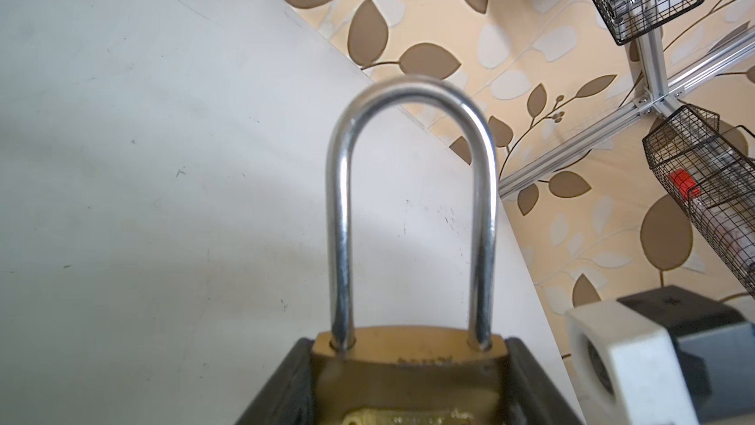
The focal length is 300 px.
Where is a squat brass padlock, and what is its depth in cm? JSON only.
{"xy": [409, 386], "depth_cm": 7.3}
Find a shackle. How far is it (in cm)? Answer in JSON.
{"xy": [421, 89], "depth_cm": 7.8}
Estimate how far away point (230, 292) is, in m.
0.185
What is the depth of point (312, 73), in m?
0.378
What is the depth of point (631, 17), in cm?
36.2
